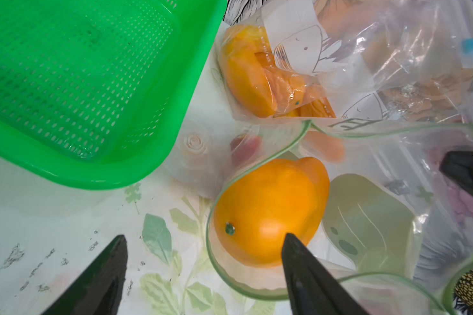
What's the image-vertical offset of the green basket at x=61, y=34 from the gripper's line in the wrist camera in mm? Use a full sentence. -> To line the gripper up with the green basket at x=61, y=34 in its own frame, it must move 61 mm up.
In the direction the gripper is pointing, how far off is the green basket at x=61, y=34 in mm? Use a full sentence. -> The gripper's remaining advance to be level with the green basket at x=61, y=34 is 220 mm.
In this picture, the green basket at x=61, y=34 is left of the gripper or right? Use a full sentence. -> In the photo, the green basket at x=61, y=34 is found to the left of the gripper.
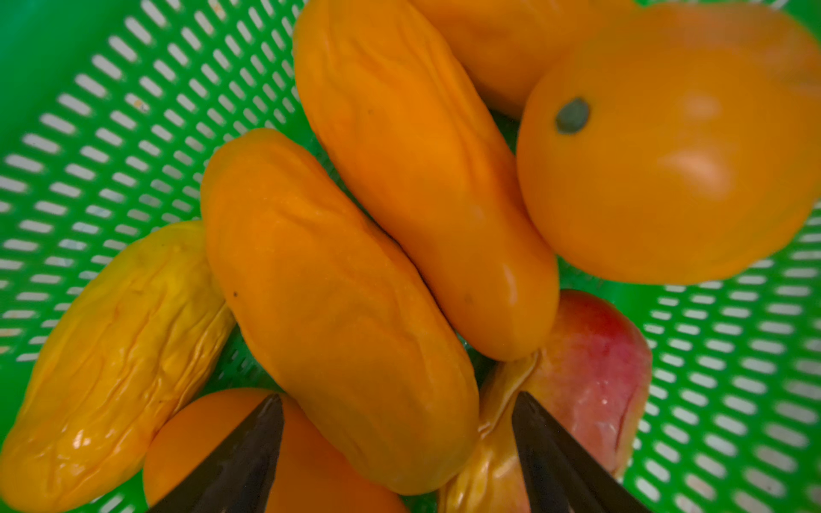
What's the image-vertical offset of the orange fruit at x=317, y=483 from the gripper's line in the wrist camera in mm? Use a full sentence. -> To line the gripper up with the orange fruit at x=317, y=483 in its own frame, it must move 20 mm down.
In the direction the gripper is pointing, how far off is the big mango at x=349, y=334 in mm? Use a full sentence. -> The gripper's remaining advance to be level with the big mango at x=349, y=334 is 8 mm.
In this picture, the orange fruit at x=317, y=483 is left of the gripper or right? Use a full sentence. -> In the photo, the orange fruit at x=317, y=483 is found to the left of the gripper.
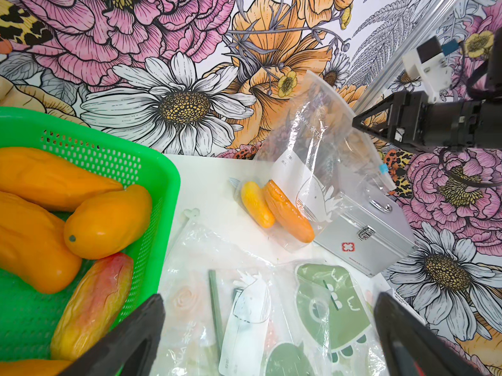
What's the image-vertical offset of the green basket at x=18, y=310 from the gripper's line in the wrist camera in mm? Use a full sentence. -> To line the gripper up with the green basket at x=18, y=310 in its own frame, it must move 141 mm down.
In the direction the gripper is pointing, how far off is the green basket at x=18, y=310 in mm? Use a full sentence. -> The gripper's remaining advance to be level with the green basket at x=18, y=310 is 95 mm.
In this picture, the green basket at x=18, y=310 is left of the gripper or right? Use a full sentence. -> In the photo, the green basket at x=18, y=310 is found to the left of the gripper.
